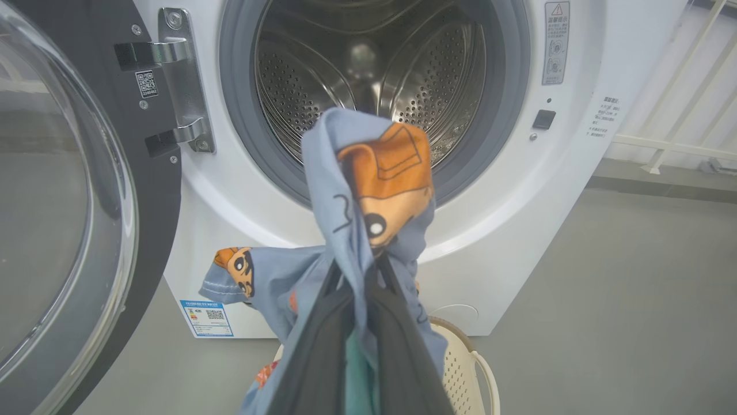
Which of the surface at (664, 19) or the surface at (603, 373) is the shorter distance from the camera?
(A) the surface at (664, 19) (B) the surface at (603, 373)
A
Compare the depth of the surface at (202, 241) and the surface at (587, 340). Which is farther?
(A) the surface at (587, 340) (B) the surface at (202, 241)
A
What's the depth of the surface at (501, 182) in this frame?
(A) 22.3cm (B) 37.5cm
B
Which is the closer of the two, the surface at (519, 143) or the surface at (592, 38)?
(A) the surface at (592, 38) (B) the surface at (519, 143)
A
